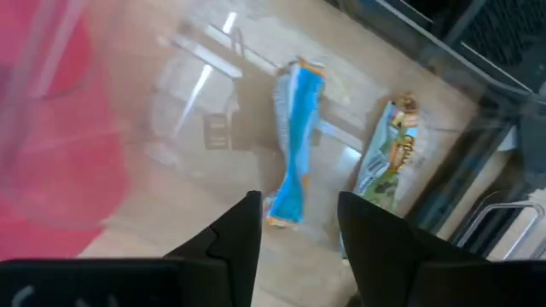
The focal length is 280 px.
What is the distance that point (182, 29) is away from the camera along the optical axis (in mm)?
206

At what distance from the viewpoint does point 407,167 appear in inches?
8.99

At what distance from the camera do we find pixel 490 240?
24.2cm

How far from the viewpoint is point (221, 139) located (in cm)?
22.5

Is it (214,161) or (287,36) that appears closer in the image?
(287,36)

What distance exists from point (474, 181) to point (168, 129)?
0.26 m

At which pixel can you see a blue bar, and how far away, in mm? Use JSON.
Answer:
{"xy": [293, 147], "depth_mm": 208}

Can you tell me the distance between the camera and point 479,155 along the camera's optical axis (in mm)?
225

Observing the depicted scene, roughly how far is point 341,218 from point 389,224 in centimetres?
2.9

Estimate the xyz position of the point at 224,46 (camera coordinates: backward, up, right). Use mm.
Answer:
(-209, 83, -37)

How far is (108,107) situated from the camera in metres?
0.21

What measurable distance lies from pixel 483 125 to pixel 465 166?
36 millimetres

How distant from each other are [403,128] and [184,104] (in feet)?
0.57

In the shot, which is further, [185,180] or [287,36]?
[185,180]

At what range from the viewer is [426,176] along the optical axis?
231mm

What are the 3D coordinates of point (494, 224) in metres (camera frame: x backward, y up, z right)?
(-0.239, -0.061, 0.193)

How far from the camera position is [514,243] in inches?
9.71
